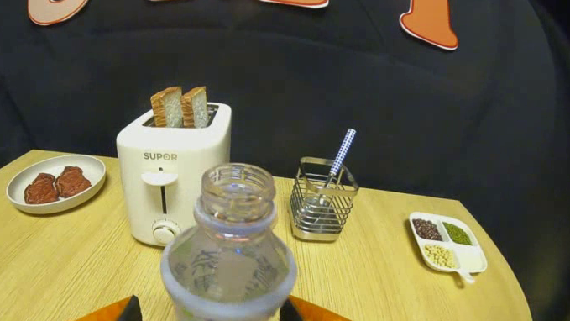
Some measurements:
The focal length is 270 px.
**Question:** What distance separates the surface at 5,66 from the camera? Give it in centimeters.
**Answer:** Approximately 44.2 centimeters.

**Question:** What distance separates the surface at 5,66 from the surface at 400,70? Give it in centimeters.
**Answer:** 100.9 centimeters or so.

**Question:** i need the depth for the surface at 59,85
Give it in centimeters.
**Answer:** Its depth is about 47.6 centimeters.

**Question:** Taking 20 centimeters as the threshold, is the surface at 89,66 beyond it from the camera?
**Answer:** yes

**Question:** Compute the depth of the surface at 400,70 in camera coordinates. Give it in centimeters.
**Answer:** It's 46.0 centimeters away.

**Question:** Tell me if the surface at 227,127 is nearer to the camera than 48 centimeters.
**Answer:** yes

